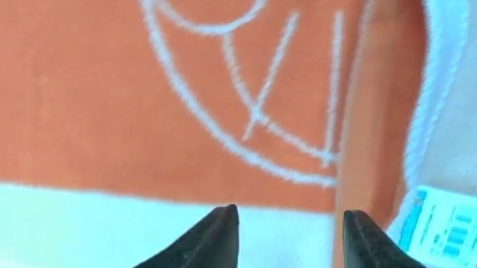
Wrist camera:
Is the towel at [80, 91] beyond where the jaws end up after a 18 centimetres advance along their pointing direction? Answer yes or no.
No
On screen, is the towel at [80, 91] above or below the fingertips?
Above
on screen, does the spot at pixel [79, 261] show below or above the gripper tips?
Below
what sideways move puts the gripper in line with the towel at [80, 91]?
Left: 10.7 centimetres
